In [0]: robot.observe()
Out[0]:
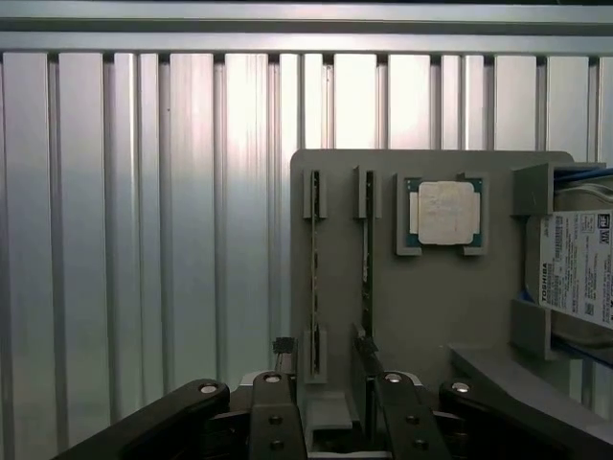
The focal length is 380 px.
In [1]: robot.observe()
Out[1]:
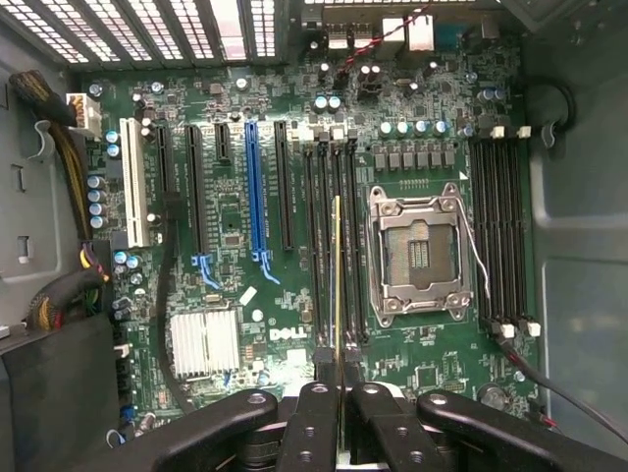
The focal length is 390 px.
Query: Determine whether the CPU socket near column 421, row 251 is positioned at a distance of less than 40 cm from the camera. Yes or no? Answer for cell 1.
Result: Yes
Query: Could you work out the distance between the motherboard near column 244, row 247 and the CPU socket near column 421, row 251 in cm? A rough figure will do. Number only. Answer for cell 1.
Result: 13
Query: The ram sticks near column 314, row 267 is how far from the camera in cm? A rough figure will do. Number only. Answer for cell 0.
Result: 26
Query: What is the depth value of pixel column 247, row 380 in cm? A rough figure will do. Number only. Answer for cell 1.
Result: 28
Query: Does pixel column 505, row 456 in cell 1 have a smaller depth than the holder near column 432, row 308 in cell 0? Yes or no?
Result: Yes
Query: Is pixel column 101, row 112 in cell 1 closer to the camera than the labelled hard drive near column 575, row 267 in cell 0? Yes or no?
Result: No
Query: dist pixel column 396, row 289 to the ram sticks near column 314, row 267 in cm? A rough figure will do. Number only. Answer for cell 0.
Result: 6
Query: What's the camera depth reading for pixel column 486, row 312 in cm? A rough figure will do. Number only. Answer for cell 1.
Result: 29
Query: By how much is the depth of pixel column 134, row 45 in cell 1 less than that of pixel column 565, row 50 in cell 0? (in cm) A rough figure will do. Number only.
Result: 4
